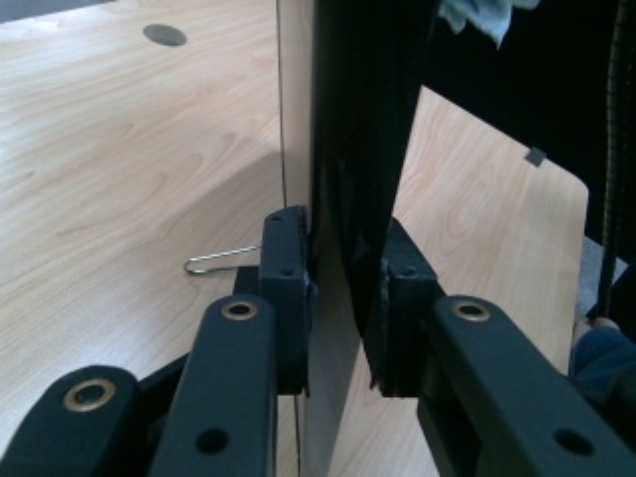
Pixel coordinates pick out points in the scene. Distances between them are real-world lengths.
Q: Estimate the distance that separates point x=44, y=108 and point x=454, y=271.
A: 37.6 centimeters
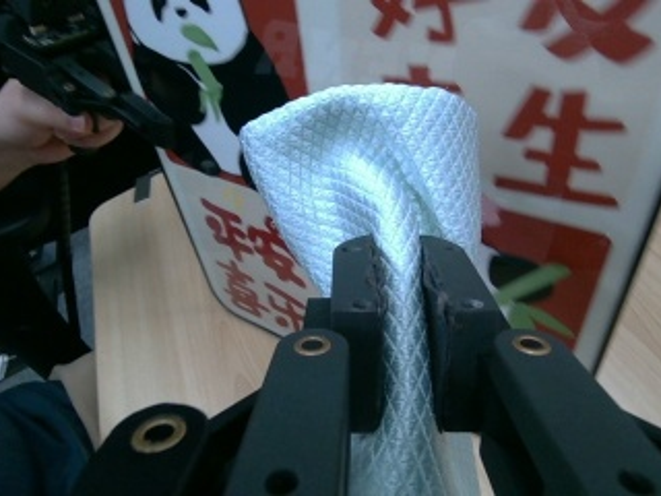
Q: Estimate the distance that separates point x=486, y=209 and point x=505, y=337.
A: 12.1 centimeters
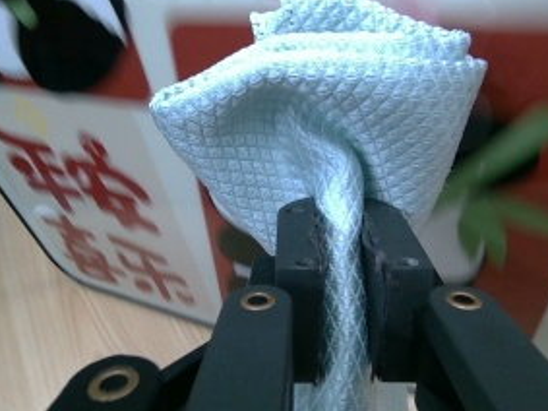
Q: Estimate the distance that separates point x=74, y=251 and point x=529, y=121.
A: 25.6 centimeters
